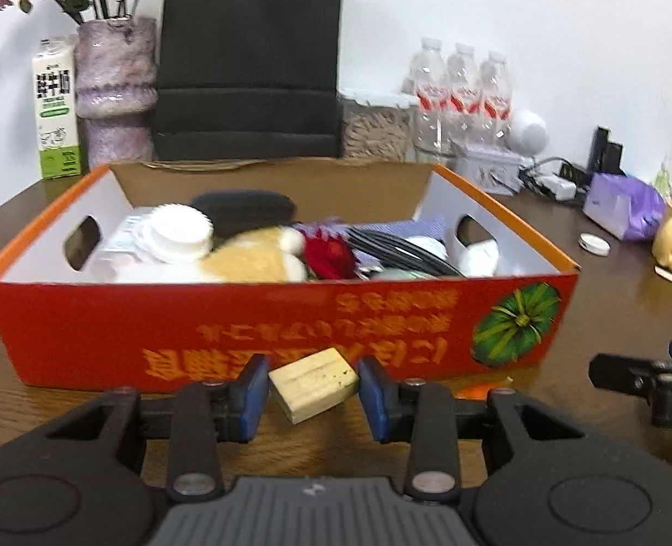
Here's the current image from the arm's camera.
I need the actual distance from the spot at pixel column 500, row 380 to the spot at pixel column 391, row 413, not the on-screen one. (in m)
0.165 m
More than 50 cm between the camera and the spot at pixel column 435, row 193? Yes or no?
no
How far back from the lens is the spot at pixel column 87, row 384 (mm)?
188 mm
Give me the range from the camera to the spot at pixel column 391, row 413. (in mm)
99 mm
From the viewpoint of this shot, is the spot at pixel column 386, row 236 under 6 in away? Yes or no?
no
